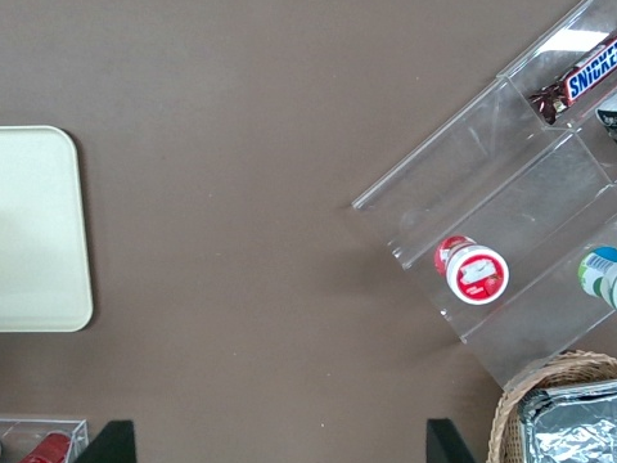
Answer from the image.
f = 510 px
### Where in the image can you see the cream tray?
(27, 202)

